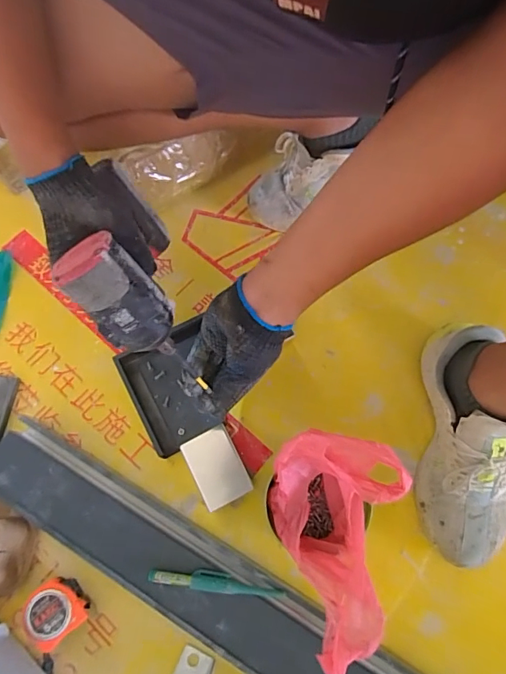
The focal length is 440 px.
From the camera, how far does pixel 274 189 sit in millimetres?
657

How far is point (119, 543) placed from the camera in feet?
1.632

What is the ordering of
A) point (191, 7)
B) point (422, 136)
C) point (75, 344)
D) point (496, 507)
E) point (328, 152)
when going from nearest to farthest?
point (422, 136)
point (191, 7)
point (496, 507)
point (328, 152)
point (75, 344)

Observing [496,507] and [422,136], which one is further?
[496,507]

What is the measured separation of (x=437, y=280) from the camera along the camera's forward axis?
0.644m

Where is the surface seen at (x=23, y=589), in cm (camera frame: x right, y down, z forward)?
(-26.6, 29.4, 50.7)

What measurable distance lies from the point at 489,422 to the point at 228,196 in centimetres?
50.4

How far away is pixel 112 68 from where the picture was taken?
40.4cm

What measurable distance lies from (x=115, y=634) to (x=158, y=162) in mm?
608

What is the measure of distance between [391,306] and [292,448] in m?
0.291

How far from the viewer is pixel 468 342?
0.515 m

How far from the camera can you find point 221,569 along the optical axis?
485mm

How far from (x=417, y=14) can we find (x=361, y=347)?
37.4 cm

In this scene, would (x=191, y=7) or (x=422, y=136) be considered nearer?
(x=422, y=136)

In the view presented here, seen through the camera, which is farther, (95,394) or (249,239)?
(249,239)

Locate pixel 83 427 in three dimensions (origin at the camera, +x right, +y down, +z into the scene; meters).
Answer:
(-0.224, 0.120, 0.583)

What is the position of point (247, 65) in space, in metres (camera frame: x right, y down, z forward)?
(-0.005, -0.249, 0.409)

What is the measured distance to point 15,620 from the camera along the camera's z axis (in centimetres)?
49.6

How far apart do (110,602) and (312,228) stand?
0.482 meters

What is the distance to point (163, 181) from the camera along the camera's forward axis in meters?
0.666

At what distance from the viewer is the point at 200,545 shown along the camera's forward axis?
0.494 meters

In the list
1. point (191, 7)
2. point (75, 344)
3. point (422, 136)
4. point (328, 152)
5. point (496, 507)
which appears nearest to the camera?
point (422, 136)

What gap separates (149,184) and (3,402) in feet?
1.198
